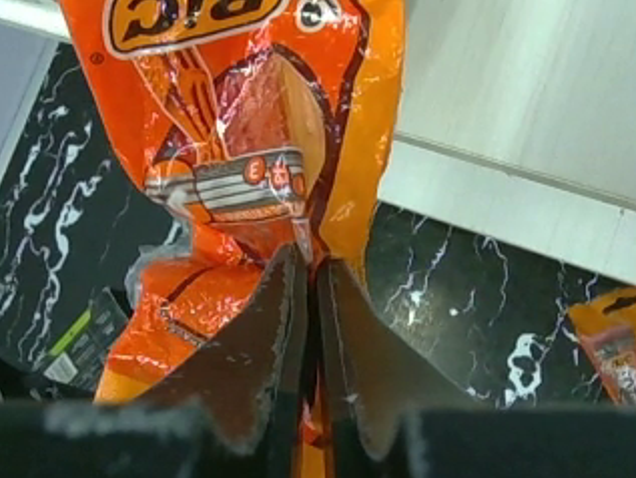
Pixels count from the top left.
If I'm looking through this camera, how far away is point column 115, row 199? Round it. Spell it out.
Answer: seventy-three centimetres
distance from camera to point column 187, row 151? Round it. Spell it out.
Answer: thirteen centimetres
Find the depth of point column 313, row 250. Round it. Spell it out.
Answer: fourteen centimetres
Say how far point column 313, row 250 is from point column 71, row 346. Round it. Spell it out.
Answer: fifty-six centimetres
Is point column 229, row 63 nearer to the point the photo was taken from than point column 71, row 346? Write 1 for yes and 0 for no.
Answer: 1
Can you tell how far point column 348, row 97 is from the camera? Round it. Spell it out.
Answer: thirteen centimetres
Report the depth value at point column 141, row 149. Round it. Spell it out.
Answer: fourteen centimetres
If I drew a straight line from point column 141, row 149 to point column 348, row 97, how long would it be? Round it. Spell it out.
Answer: four centimetres
